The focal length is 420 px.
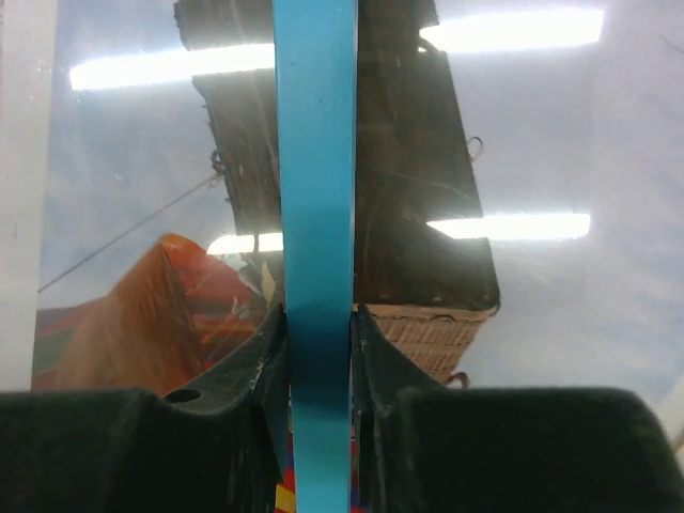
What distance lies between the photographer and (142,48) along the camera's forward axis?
136 millimetres

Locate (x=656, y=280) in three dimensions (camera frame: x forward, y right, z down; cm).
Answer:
(16.6, 12.5, 0.8)

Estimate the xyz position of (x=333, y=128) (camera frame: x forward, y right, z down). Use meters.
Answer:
(0.103, -0.003, -0.032)

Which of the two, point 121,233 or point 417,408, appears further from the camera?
point 121,233

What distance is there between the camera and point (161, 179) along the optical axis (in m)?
0.151

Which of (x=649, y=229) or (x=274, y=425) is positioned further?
(x=649, y=229)

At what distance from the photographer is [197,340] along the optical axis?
0.175 metres

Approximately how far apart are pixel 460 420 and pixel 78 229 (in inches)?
6.75

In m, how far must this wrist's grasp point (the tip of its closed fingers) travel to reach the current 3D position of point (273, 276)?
0.030

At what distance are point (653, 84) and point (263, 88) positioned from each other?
5.21 inches

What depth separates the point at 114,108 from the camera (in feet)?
0.469

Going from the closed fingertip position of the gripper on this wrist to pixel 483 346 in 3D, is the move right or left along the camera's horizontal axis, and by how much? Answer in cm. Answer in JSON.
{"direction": "right", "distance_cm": 6.4}

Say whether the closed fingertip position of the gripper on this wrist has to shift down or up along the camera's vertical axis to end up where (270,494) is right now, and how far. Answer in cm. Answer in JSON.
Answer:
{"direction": "down", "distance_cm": 2.0}

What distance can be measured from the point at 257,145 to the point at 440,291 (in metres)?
0.089

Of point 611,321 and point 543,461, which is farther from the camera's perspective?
point 611,321

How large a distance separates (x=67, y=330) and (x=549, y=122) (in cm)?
20.7

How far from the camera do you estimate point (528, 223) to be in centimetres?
15.6

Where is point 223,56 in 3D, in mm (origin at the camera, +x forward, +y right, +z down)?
(136, -40, -67)

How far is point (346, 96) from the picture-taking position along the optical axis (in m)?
0.101

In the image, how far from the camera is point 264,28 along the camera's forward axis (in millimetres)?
133

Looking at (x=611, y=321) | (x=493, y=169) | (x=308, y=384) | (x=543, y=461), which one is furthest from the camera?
(x=611, y=321)

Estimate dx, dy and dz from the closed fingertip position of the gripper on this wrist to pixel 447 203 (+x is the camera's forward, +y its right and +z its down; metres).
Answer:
(0.004, 0.043, -0.040)

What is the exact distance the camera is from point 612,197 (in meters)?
0.154

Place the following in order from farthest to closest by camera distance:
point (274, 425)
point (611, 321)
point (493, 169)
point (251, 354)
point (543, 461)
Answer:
point (611, 321)
point (493, 169)
point (251, 354)
point (274, 425)
point (543, 461)

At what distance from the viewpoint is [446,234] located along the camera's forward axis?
0.158m

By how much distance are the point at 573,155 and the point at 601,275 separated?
5.1 centimetres

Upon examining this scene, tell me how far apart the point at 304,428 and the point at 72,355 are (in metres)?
0.118
